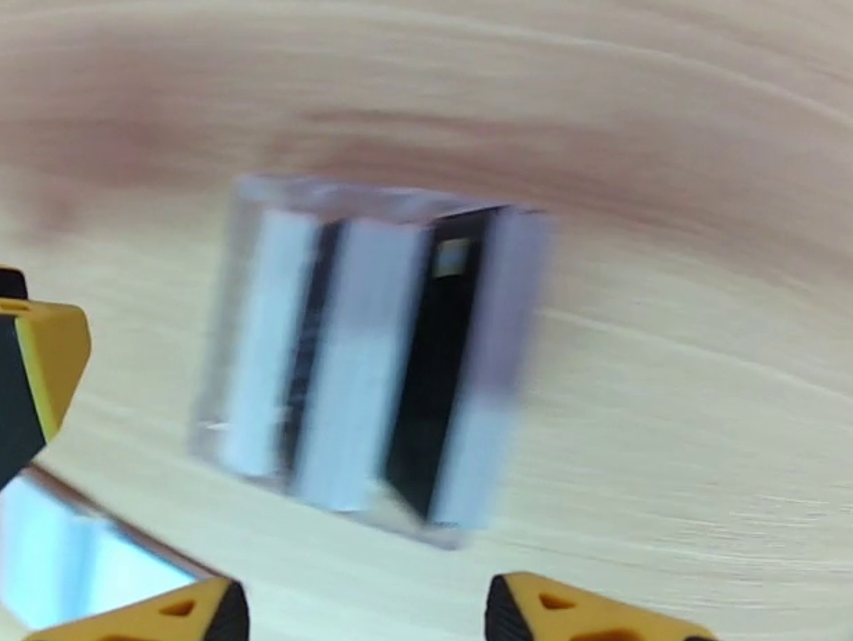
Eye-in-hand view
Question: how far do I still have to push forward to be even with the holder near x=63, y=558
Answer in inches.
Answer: 4.5

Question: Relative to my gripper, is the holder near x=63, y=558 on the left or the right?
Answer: left

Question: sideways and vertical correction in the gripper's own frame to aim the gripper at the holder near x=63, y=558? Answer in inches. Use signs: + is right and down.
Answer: -6.3, 6.0

